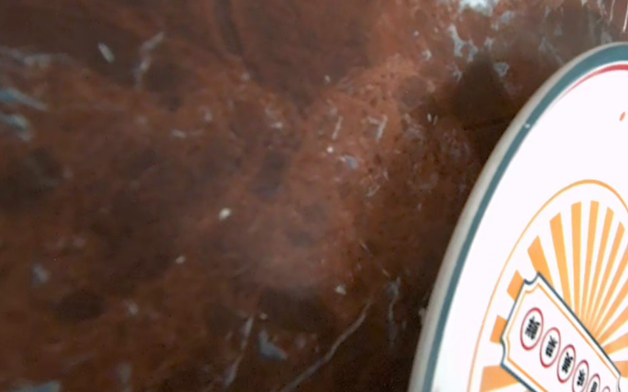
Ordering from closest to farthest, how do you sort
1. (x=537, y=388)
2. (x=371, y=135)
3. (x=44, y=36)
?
(x=44, y=36), (x=371, y=135), (x=537, y=388)

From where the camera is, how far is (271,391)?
87 millimetres

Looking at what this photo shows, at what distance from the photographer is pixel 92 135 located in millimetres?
69

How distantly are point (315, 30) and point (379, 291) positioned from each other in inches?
2.00

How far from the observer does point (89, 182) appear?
0.07 m

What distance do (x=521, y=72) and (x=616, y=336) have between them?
0.10 m

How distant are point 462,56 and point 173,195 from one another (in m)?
0.07

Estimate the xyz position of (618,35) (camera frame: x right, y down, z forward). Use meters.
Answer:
(0.109, -0.054, 0.141)

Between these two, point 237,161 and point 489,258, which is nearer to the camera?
point 237,161

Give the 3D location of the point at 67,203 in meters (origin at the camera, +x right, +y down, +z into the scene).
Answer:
(-0.031, 0.001, 0.069)

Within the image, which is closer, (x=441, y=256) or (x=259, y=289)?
(x=259, y=289)

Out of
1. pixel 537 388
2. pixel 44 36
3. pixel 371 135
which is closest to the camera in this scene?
pixel 44 36

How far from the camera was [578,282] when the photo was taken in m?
0.13

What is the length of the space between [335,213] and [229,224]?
0.066ft

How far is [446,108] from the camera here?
0.10 m

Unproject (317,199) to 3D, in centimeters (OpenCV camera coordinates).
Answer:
(0.2, 0.1, 8.7)

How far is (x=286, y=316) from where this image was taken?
0.286 feet

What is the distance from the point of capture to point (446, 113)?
0.10 meters

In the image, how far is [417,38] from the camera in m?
0.09

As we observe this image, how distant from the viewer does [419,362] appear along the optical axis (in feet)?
0.28

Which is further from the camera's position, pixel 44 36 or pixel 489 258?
pixel 489 258
